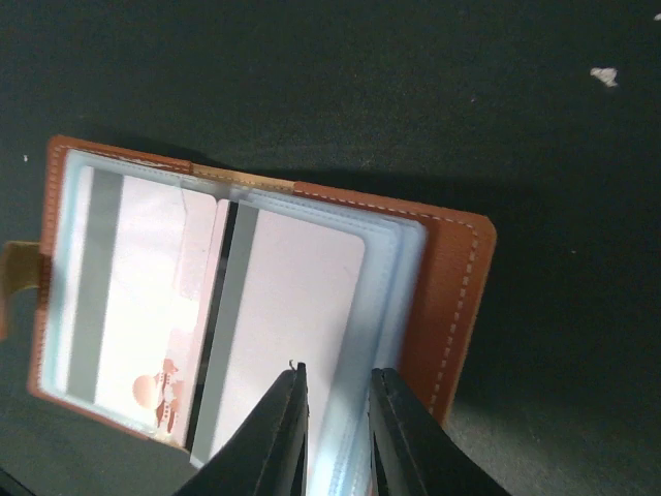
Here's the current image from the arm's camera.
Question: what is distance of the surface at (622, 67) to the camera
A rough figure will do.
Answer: 0.10m.

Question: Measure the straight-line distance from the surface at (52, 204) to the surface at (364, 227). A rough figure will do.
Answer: 0.12m.

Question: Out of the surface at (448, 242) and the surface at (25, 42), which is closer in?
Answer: The surface at (448, 242).

